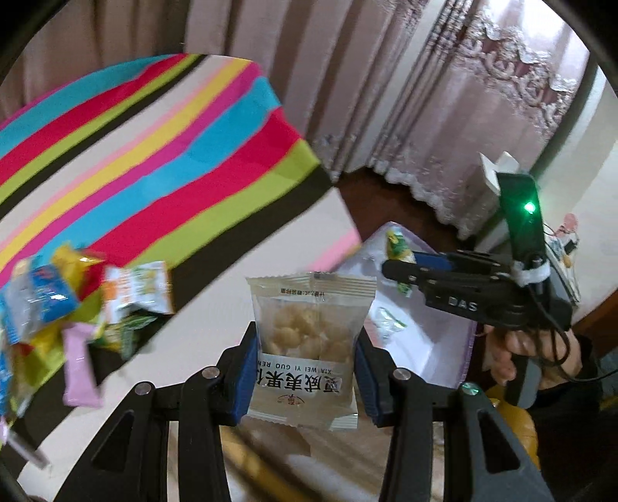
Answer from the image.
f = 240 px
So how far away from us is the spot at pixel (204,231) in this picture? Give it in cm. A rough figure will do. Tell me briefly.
Seen from the camera, the spot at pixel (204,231) lies at a depth of 26 centimeters.

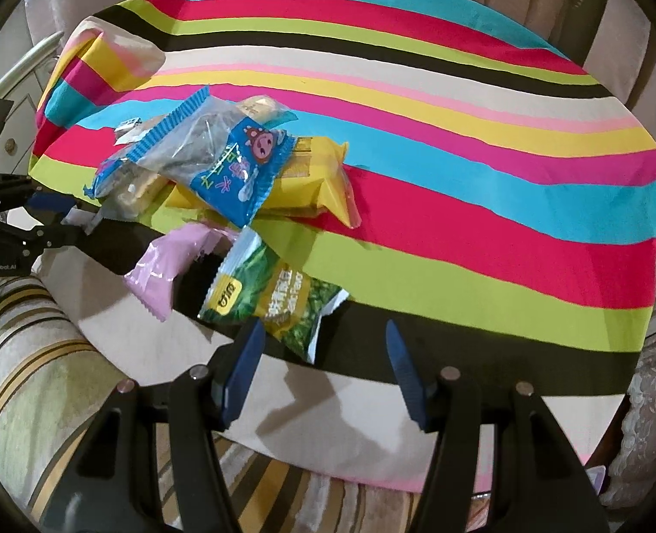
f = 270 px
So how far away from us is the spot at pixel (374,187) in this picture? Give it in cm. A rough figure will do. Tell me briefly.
Seen from the camera, the spot at pixel (374,187) lies at a depth of 20 centimeters.

